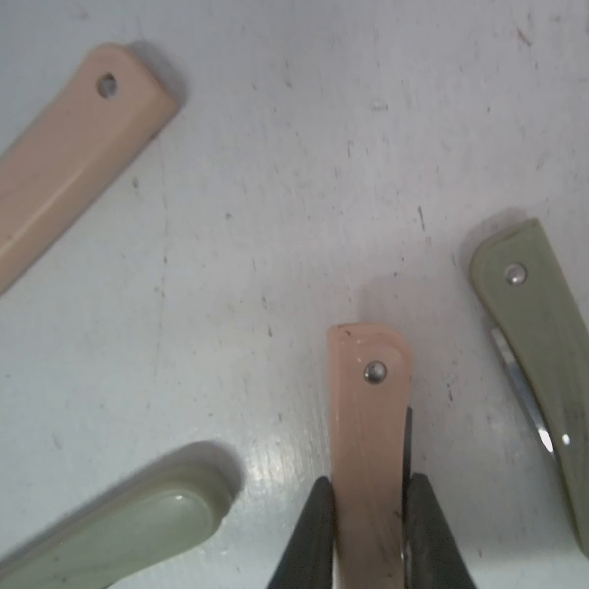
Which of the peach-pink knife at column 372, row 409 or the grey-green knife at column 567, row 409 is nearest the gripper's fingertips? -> the peach-pink knife
